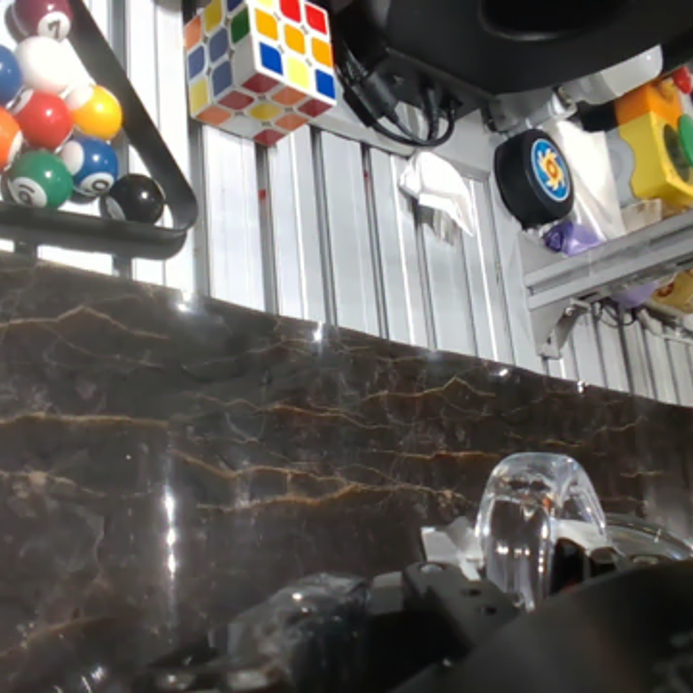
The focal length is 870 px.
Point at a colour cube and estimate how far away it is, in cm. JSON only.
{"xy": [258, 54], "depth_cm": 42.1}
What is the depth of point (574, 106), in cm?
69.7
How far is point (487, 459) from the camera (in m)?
0.559
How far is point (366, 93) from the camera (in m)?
0.530
